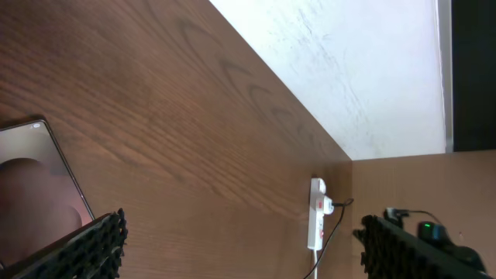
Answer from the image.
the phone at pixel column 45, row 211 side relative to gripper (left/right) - Left
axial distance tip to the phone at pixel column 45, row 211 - 12.0 cm
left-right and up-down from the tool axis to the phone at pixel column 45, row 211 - 20.4 cm to the left, then 10.2 cm down
